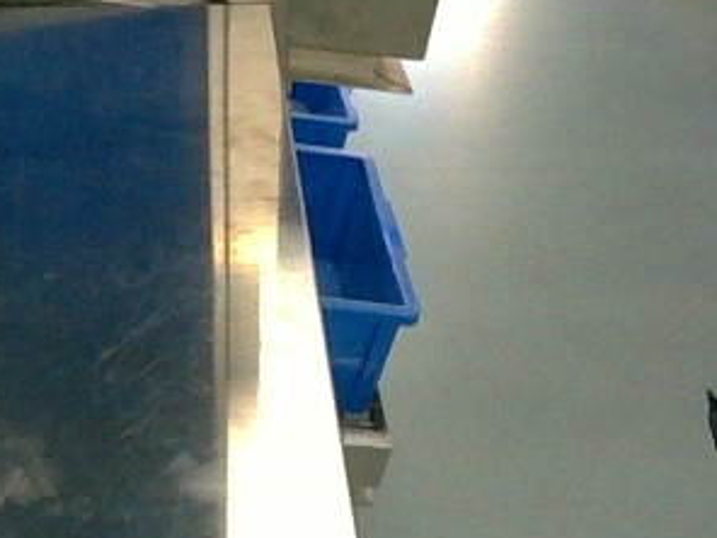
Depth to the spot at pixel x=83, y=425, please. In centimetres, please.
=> 37.8
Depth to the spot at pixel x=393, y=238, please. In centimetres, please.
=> 124.7
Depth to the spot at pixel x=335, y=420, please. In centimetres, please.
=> 39.7
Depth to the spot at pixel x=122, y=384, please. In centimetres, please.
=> 39.9
